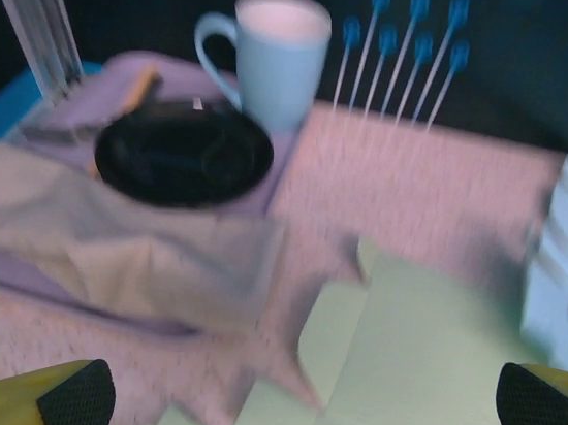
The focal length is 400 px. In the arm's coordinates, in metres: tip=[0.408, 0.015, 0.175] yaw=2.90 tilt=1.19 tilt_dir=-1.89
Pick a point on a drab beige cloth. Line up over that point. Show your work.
Drab beige cloth: at (103, 246)
Spot straight below the gripper: below the picture
Gap right in the picture ≈ -0.104 m
Gap up in the picture ≈ 0.116 m
Picture right, in the arm's axes = (cos(yaw), sin(yaw)) = (cos(2.90), sin(2.90)) = (-0.971, 0.239)
Picture up, in the arm's axes = (-sin(yaw), cos(yaw)) = (-0.239, -0.971)
Move = gap right × picture right + gap up × picture up = -0.104 × (-0.971, 0.239) + 0.116 × (-0.239, -0.971) = (0.073, -0.137) m
Goal = tip + move = (0.408, 0.015) + (0.073, -0.137) = (0.481, -0.122) m
Distance to move = √(0.073² + (-0.137)²) = 0.155 m
Lined up before the move (within 0.02 m)? 0.155 ≥ 0.02, so no
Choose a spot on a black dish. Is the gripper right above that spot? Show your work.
Black dish: at (182, 155)
Spot straight below the gripper: below the picture
Gap right in the picture ≈ -0.085 m
Gap up in the picture ≈ 0.246 m
Picture right, in the arm's axes = (cos(yaw), sin(yaw)) = (cos(2.90), sin(2.90)) = (-0.971, 0.239)
Picture up, in the arm's axes = (-sin(yaw), cos(yaw)) = (-0.239, -0.971)
Move = gap right × picture right + gap up × picture up = -0.085 × (-0.971, 0.239) + 0.246 × (-0.239, -0.971) = (0.024, -0.259) m
Goal = tip + move = (0.408, 0.015) + (0.024, -0.259) = (0.432, -0.244) m
Distance to move = √(0.024² + (-0.259)²) = 0.260 m
Lined up (within 0.02 m)? 0.260 ≥ 0.02, so no
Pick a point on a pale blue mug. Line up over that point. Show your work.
Pale blue mug: at (279, 66)
Spot straight below the gripper: below the picture
Gap right in the picture ≈ -0.011 m
Gap up in the picture ≈ 0.294 m
Picture right, in the arm's axes = (cos(yaw), sin(yaw)) = (cos(2.90), sin(2.90)) = (-0.971, 0.239)
Picture up, in the arm's axes = (-sin(yaw), cos(yaw)) = (-0.239, -0.971)
Move = gap right × picture right + gap up × picture up = -0.011 × (-0.971, 0.239) + 0.294 × (-0.239, -0.971) = (-0.060, -0.288) m
Goal = tip + move = (0.408, 0.015) + (-0.060, -0.288) = (0.348, -0.273) m
Distance to move = √((-0.060)² + (-0.288)²) = 0.294 m
Lined up before the move (within 0.02 m)? 0.294 ≥ 0.02, so no
